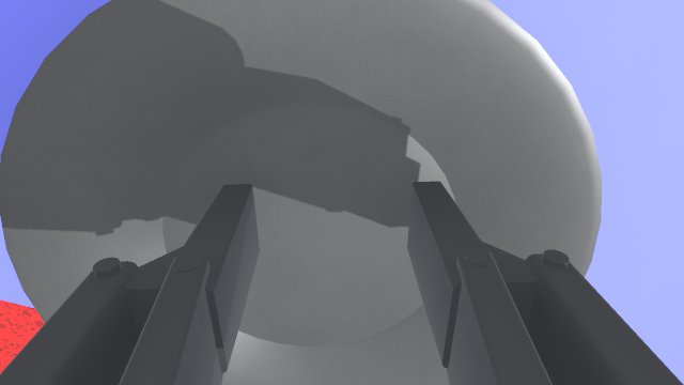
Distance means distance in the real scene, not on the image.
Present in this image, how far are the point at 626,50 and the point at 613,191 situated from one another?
0.151ft

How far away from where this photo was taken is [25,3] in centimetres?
10.2

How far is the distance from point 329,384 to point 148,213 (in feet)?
0.308

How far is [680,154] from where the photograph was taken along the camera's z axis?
0.131 m

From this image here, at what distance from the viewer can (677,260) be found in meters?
0.153

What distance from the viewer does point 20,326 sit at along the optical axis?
0.155 m

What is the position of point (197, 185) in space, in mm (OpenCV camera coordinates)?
(-43, -2, 124)

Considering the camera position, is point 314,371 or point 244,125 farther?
point 314,371

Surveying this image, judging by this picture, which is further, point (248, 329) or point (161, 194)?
point (248, 329)

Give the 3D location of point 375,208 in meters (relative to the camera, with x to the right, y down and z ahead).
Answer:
(0.011, 0.005, 0.131)

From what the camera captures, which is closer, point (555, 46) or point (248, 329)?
point (555, 46)

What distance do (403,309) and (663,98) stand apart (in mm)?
105

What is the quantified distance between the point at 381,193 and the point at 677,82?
9.0cm

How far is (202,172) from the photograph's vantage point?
0.402 feet

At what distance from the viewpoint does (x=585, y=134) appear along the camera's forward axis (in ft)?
0.348

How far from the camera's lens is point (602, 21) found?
4.36 inches

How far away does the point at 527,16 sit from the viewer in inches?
4.30
